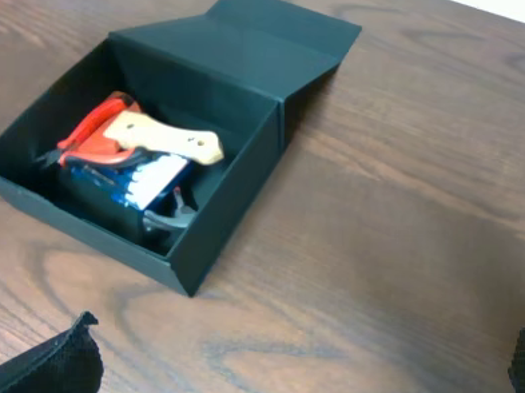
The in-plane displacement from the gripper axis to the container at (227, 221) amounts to 0.069 meters to the left and 0.105 meters down.
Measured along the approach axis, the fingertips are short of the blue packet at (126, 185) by 0.301 meters.
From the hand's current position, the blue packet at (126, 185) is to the left.
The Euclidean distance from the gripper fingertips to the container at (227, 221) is 0.307 meters.
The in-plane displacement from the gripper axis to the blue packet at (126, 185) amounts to 0.166 meters to the left and 0.079 meters down.
